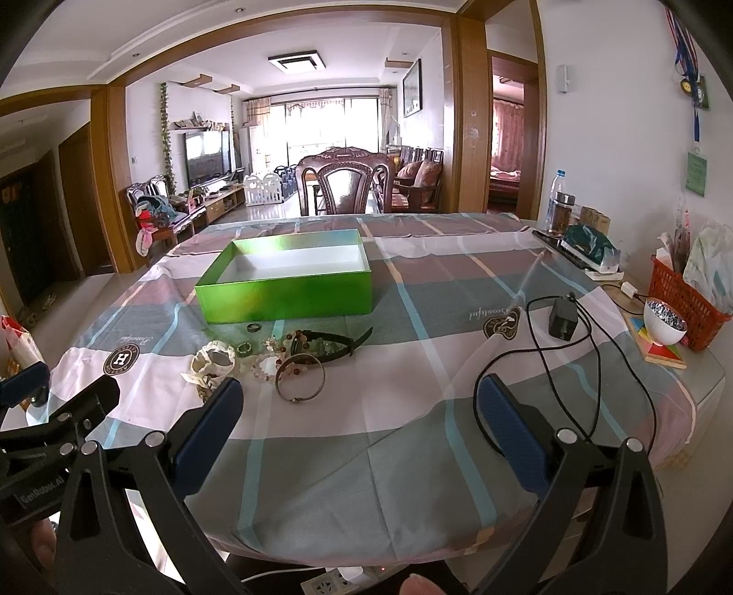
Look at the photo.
<question>depth from camera for the wooden chair at (346, 181)
[A] 206.3 cm [B] 118.6 cm [C] 623.9 cm [D] 358.7 cm</question>
<answer>[B] 118.6 cm</answer>
<question>What's the camera's distance to the white watch at (214, 359)?
[A] 32.7 cm [B] 68.8 cm</question>
<answer>[A] 32.7 cm</answer>
<question>What depth would a depth sensor at the camera report for the dark strap at (337, 343)?
[A] 37.1 cm [B] 11.1 cm [C] 20.3 cm</question>
<answer>[A] 37.1 cm</answer>
<question>Find the depth of the black adapter at (564, 318).
[A] 57.7 cm [B] 12.7 cm [C] 34.8 cm [D] 21.0 cm</question>
<answer>[C] 34.8 cm</answer>
<question>What's the distance from my viewpoint to the surface at (315, 304)?
[A] 90.1 cm [B] 41.9 cm</question>
<answer>[B] 41.9 cm</answer>
